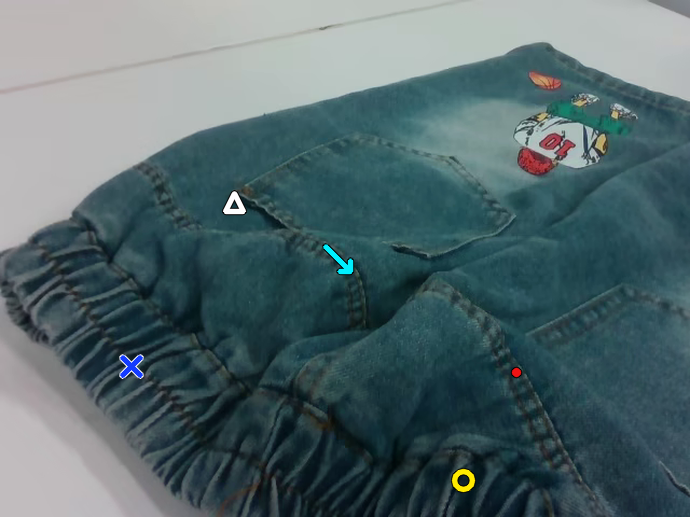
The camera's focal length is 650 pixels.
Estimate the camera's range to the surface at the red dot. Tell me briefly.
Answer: 0.266 metres, roughly.
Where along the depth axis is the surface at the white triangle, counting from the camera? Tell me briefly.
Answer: I'd estimate 0.341 metres.
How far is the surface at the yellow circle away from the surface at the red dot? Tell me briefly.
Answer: The distance is about 0.054 metres.
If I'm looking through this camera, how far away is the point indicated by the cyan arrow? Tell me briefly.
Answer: About 0.303 metres from the camera.
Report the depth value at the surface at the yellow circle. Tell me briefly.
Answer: The depth is 0.233 metres.
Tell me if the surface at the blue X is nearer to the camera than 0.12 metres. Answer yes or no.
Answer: No
